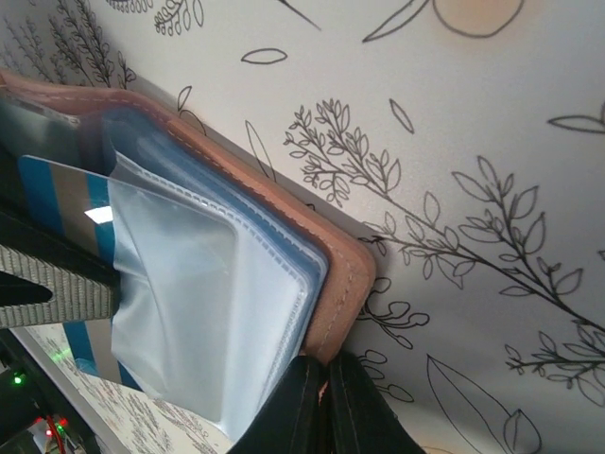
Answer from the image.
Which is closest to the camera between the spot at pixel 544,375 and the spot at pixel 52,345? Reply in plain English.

Pretty sure it's the spot at pixel 544,375.

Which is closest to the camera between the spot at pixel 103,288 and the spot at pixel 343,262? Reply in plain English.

Pretty sure it's the spot at pixel 343,262.

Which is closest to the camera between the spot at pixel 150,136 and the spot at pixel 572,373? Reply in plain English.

Pretty sure it's the spot at pixel 572,373.

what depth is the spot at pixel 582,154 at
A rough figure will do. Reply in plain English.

5 centimetres or so.

